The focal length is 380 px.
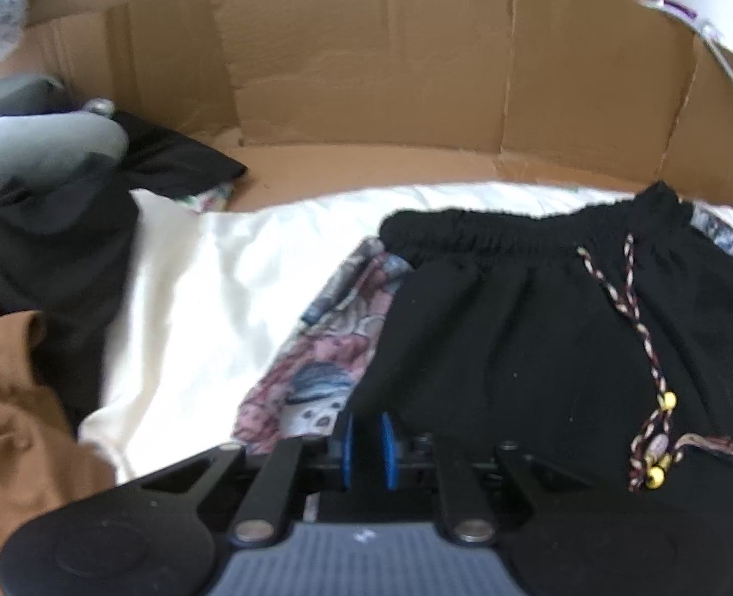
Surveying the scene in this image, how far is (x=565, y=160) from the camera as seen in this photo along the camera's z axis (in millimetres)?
344

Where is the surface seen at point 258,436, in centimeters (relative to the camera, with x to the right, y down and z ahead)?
(-4.6, 5.9, 14.8)

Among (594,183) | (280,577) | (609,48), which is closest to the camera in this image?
(280,577)

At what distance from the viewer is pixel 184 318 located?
0.203 meters

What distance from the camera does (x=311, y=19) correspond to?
0.295 metres

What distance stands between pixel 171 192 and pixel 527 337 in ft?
0.953

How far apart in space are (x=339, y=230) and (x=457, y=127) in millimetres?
199

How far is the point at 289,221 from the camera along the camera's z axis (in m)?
0.274

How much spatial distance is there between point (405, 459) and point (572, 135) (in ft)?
1.239

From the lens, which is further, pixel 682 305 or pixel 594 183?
pixel 594 183

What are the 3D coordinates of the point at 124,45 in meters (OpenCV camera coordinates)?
(-0.264, -0.285, 0.275)

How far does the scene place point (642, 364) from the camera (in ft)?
0.536

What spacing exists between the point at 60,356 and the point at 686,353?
0.357 metres

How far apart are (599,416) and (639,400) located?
0.097 feet

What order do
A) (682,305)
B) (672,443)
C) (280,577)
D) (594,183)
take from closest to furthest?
(280,577)
(672,443)
(682,305)
(594,183)

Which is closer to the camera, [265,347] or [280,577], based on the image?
[280,577]

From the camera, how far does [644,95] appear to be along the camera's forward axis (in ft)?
0.885

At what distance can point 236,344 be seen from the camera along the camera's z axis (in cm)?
19.8

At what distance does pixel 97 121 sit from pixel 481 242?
1.070 ft

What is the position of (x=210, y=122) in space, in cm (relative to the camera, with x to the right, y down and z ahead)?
(-18.5, -21.2, 38.4)

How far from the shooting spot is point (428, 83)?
13.05 inches

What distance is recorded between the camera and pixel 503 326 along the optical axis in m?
0.183

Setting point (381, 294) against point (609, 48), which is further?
point (609, 48)
